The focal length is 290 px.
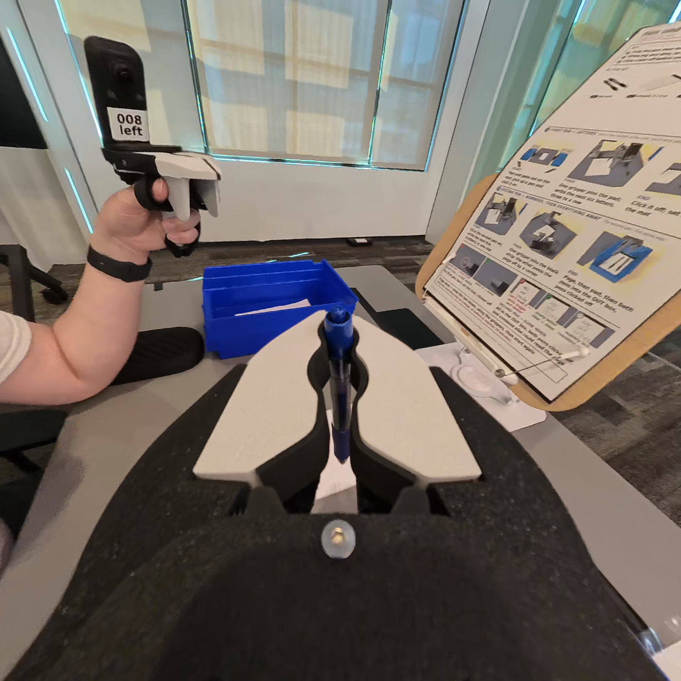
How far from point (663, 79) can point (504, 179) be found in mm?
171

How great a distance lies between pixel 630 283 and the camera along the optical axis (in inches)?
11.69

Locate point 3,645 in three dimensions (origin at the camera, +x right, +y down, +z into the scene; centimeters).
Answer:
(-28.9, 26.2, 24.5)

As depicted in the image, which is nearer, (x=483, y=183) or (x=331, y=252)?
(x=483, y=183)

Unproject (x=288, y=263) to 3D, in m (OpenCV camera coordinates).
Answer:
(-0.126, -0.184, 0.686)

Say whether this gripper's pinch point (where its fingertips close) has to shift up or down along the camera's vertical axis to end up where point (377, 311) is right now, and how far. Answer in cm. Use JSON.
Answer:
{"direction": "up", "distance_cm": 6.4}

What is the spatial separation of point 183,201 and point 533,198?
44.3 cm

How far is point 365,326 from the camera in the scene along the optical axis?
115 mm

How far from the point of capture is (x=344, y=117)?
8.670 feet

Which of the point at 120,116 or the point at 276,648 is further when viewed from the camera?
the point at 120,116

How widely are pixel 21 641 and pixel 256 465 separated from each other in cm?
39.3

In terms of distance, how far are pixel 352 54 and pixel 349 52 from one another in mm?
31

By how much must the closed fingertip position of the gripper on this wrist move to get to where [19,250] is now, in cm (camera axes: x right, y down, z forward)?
(-150.7, -41.3, 119.9)

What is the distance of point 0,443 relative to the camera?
1.584ft

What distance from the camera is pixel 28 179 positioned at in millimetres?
1903

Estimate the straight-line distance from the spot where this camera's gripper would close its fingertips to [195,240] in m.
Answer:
0.316

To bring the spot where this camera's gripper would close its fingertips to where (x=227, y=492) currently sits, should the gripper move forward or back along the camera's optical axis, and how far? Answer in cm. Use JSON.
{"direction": "back", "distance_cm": 8.4}

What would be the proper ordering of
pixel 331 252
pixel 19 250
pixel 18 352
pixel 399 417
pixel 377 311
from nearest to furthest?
pixel 399 417, pixel 18 352, pixel 377 311, pixel 19 250, pixel 331 252

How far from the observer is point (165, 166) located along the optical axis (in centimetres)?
26.4

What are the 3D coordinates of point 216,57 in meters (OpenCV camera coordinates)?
(-0.914, -2.088, 2.107)

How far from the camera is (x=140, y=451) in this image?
389 mm

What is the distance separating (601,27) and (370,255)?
340.3cm

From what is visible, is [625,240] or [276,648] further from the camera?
[625,240]

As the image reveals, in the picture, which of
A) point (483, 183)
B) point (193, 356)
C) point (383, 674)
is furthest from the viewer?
point (193, 356)

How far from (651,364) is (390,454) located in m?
2.810

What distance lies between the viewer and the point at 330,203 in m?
2.981

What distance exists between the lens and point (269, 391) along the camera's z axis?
8.3cm
